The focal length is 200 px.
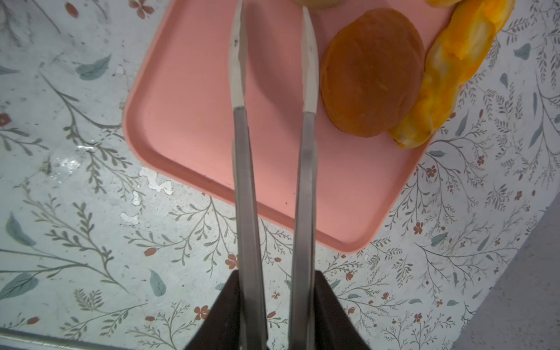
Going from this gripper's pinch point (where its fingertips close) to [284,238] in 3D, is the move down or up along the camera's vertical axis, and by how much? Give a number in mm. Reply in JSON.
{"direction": "down", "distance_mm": 20}

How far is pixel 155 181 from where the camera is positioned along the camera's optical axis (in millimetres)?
168

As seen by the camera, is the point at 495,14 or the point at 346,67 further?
the point at 495,14

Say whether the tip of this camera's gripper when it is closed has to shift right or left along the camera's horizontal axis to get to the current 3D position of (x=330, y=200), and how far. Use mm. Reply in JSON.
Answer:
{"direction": "right", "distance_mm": 59}

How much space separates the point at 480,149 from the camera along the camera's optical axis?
0.272m

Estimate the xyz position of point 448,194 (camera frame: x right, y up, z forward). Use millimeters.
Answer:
(239, -32, 274)

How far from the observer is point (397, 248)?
27.1cm

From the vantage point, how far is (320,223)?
0.222 metres

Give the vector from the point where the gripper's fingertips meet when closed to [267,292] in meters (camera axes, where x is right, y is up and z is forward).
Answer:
(-0.012, -0.081, 0.132)

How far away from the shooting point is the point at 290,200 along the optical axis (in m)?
0.205

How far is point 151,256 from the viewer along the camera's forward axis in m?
0.181

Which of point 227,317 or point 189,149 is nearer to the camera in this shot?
point 227,317

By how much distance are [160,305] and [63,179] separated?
0.136 m

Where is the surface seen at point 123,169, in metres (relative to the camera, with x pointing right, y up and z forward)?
(-0.127, 0.000, 0.159)

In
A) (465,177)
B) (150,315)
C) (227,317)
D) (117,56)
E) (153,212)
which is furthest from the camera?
(465,177)

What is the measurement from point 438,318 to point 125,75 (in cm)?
53.6

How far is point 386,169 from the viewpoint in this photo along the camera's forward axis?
230 millimetres

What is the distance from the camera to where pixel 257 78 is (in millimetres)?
169

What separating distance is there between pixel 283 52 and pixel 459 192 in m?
0.305

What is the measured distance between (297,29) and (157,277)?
0.250 metres

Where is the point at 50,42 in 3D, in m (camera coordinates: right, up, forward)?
(-0.153, 0.081, 0.131)

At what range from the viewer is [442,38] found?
0.203m

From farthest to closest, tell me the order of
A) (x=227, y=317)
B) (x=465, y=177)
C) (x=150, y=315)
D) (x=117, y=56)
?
(x=465, y=177) > (x=150, y=315) > (x=117, y=56) > (x=227, y=317)

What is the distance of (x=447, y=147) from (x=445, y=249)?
0.508 ft

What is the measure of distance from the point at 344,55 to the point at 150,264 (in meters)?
0.242

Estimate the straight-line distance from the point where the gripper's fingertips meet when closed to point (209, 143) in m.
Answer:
0.121

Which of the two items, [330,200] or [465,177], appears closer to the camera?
[330,200]
